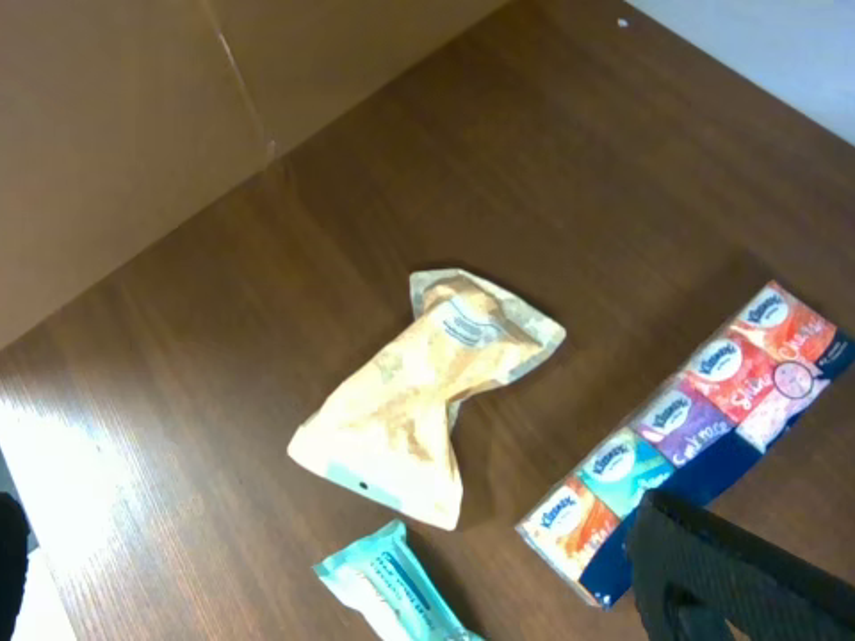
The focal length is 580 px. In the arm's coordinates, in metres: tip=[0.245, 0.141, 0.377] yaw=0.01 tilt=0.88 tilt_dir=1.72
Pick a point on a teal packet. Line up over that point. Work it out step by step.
Teal packet: at (374, 577)
Spot straight below the gripper: (429, 564)
Error right in the image ≈ -0.039 m
Error up in the image ≈ -0.010 m
Image right, in the arm's axes = (cos(yaw), sin(yaw)) = (cos(0.01), sin(0.01)) = (1.000, 0.010)
Image up, in the arm's axes = (-sin(yaw), cos(yaw)) = (-0.010, 1.000)
Move = error right × image right + error up × image up = -0.039 × (1.000, 0.010) + (-0.010) × (-0.010, 1.000) = (-0.039, -0.010) m
New position = tip + move = (0.245, 0.141) + (-0.039, -0.010) = (0.206, 0.131) m
Distance to move = √((-0.039)² + (-0.010)²) = 0.040 m
Already lined up (within 0.02 m)? 0.040 ≥ 0.02, so no
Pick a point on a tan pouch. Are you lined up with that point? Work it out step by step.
Tan pouch: at (371, 444)
Spot straight below the gripper: (429, 564)
Error right in the image ≈ -0.042 m
Error up in the image ≈ 0.089 m
Image right, in the arm's axes = (cos(yaw), sin(yaw)) = (cos(0.01), sin(0.01)) = (1.000, 0.010)
Image up, in the arm's axes = (-sin(yaw), cos(yaw)) = (-0.010, 1.000)
Move = error right × image right + error up × image up = -0.042 × (1.000, 0.010) + 0.089 × (-0.010, 1.000) = (-0.043, 0.089) m
New position = tip + move = (0.245, 0.141) + (-0.043, 0.089) = (0.202, 0.230) m
Distance to move = √((-0.043)² + 0.089²) = 0.099 m
Lined up (within 0.02 m)? 0.099 ≥ 0.02, so no
